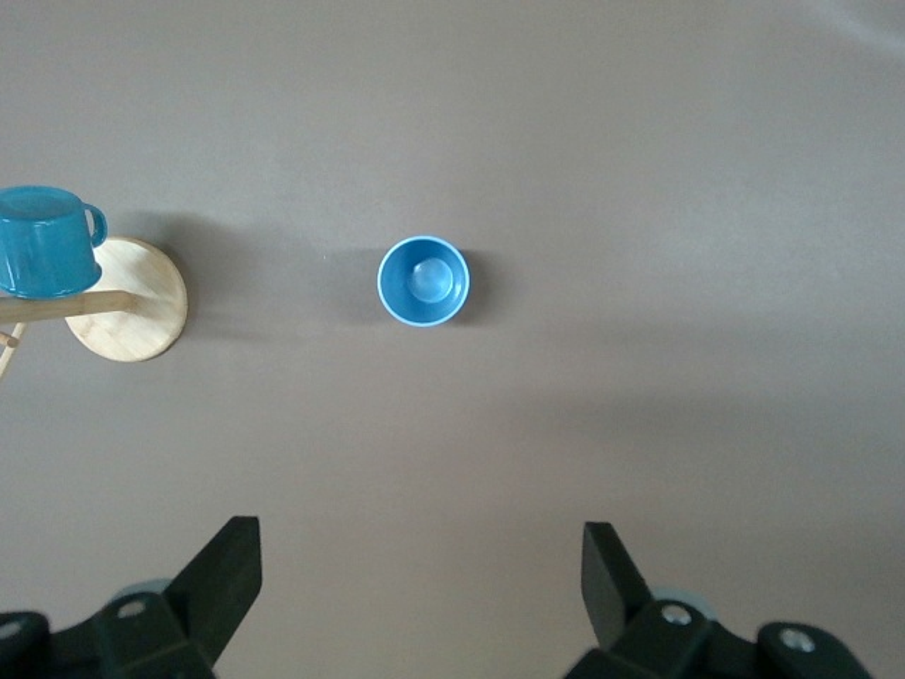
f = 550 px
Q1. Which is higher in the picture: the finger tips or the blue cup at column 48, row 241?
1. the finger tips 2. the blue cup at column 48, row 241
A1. 2

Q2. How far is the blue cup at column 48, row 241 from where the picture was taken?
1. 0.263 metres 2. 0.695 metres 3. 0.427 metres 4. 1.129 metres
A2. 3

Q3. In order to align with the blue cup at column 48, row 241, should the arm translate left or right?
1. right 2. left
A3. 2

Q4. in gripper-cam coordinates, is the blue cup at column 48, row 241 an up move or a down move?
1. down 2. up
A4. 2

